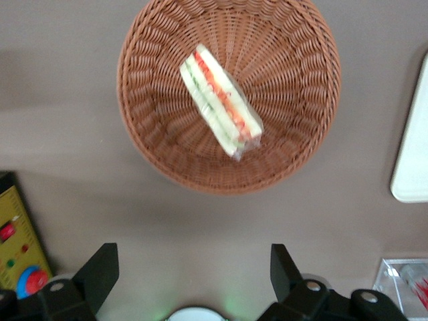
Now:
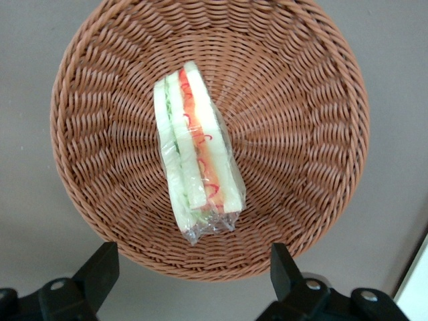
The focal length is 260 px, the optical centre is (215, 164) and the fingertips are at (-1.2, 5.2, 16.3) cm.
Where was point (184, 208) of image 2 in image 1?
[227, 141]
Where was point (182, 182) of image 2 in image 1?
[221, 126]
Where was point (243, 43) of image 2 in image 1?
[231, 16]
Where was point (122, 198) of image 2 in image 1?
[180, 153]
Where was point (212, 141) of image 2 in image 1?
[231, 95]
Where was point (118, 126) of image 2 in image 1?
[162, 105]
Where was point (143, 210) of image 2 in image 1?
[196, 157]
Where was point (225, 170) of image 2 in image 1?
[245, 111]
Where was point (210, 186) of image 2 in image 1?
[239, 123]
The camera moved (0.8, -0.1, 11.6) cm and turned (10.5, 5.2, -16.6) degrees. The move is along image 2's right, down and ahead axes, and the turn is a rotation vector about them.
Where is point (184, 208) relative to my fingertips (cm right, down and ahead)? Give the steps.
In image 1: (227, 141)
Lens distortion: small
With the camera's turn undone = (227, 141) rotated by (-10.5, -5.2, 16.6) degrees = (203, 189)
Disparity in x = 203 − 184 = 19 px
Pixels from centre = 203 − 215 = -12 px
Depth = (focal length × move right − pixels from centre × move ahead) ÷ disparity = (260 × 0.8 − (-12) × 11.6) ÷ 19 = (208 − (-139.2)) ÷ 19 = 347.2 ÷ 19 = 18.3 cm
Right of the camera = (x − centre x) × depth ÷ focal length = (184 − 215) × 18.3 ÷ 260 = -2.2 cm
Down from the camera = (y − centre y) × depth ÷ focal length = (208 − 164) × 18.3 ÷ 260 = 3.1 cm
From the fingertips = (right, down, depth) − fingertips = (-2.2, 3.1, 18.3) − (-1.2, 5.2, 16.3) = (-1.0, -2.1, 2.0) cm
Would closing now pinch that exact spot? no
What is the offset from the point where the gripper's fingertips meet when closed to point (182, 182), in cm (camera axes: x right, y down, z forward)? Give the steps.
In image 1: (221, 126)
Lens distortion: small
With the camera's turn undone = (221, 126) rotated by (-10.5, -5.2, 16.6) degrees = (201, 173)
Disparity in x = 201 − 182 = 19 px
Pixels from centre = 201 − 215 = -14 px
Depth = (focal length × move right − pixels from centre × move ahead) ÷ disparity = (260 × 0.8 − (-14) × 11.6) ÷ 19 = (208 − (-162.4)) ÷ 19 = 370.4 ÷ 19 = 19.5 cm
Right of the camera = (x − centre x) × depth ÷ focal length = (182 − 215) × 19.5 ÷ 260 = -2.5 cm
Down from the camera = (y − centre y) × depth ÷ focal length = (182 − 164) × 19.5 ÷ 260 = 1.4 cm
From the fingertips = (right, down, depth) − fingertips = (-2.5, 1.4, 19.5) − (-1.2, 5.2, 16.3) = (-1.3, -3.8, 3.2) cm
Would closing now pinch that exact spot? no
